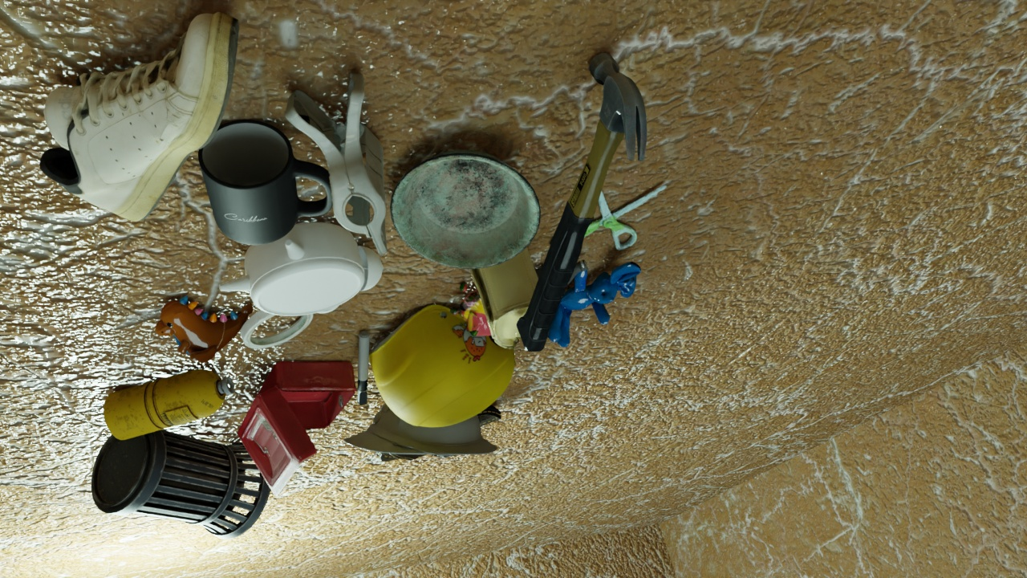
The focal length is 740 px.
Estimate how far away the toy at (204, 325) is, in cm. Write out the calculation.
Opposite edges: (155, 325), (243, 325)
Real size across the view ~ 10.7 cm
Size in the image = 243 - 155 = 88 px
Distance from the camera = focal length * real size / size in the image = 740 * 10.7 / 88 = 90.0 cm
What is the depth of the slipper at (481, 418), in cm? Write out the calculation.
Opposite edges: (369, 428), (501, 417)
Real size across the view ~ 26.1 cm
Size in the image = sqrt((501 - 369)**2 + (428 - 417)**2) = 132 px
Distance from the camera = focal length * real size / size in the image = 740 * 26.1 / 132 = 146.3 cm
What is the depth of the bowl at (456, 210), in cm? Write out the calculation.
Opposite edges: (390, 210), (540, 210)
Real size across the view ~ 16.0 cm
Size in the image = 540 - 390 = 150 px
Distance from the camera = focal length * real size / size in the image = 740 * 16.0 / 150 = 78.9 cm
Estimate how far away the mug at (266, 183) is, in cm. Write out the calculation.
Opposite edges: (204, 182), (330, 183)
Real size across the view ~ 11.6 cm
Size in the image = sqrt((330 - 204)**2 + (183 - 182)**2) = 126 px
Distance from the camera = focal length * real size / size in the image = 740 * 11.6 / 126 = 68.1 cm
